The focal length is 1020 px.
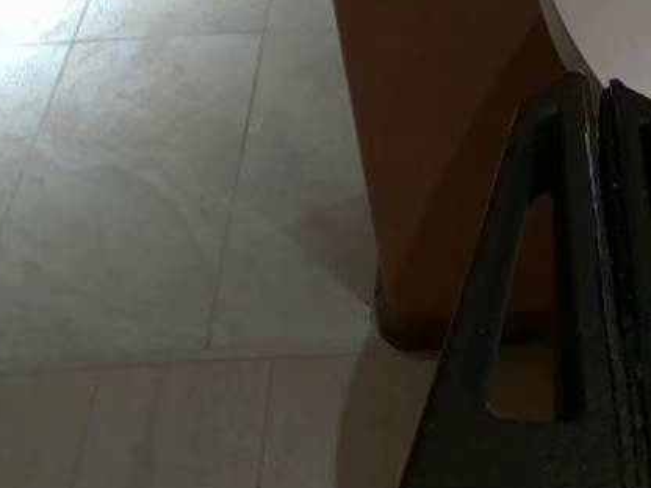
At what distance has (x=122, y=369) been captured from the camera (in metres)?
1.32

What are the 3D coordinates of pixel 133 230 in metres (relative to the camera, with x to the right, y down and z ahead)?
(-0.256, -0.022, 1.466)

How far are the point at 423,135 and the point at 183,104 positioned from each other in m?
0.70

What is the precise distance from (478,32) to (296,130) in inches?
26.27

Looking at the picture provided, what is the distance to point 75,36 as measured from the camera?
5.817 feet

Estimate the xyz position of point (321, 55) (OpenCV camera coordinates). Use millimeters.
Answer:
(-4, -306, 1651)

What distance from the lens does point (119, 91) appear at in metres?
1.66

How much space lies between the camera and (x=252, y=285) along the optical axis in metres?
1.37

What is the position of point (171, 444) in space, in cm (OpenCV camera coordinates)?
(-17.0, 22.7, 123.5)

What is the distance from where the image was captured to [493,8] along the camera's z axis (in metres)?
0.88

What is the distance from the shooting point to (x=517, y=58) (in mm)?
918

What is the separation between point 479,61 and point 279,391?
513 mm

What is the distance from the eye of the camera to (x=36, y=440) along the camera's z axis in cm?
127.3

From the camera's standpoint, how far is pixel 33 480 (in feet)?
4.07

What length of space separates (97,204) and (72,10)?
487 mm

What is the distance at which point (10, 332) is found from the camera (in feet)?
4.54
